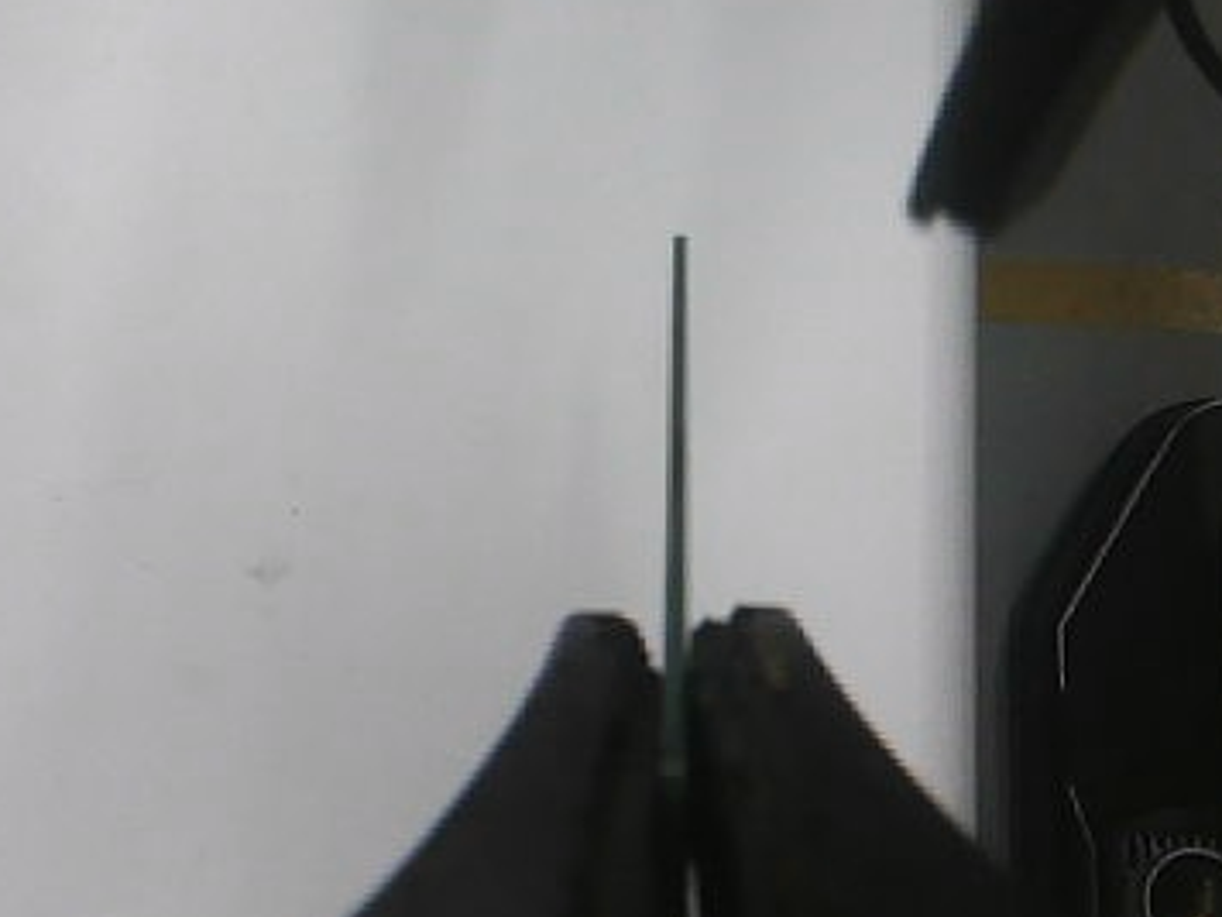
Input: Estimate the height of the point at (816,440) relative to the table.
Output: 0.0 centimetres
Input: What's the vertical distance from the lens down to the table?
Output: 26.2 centimetres
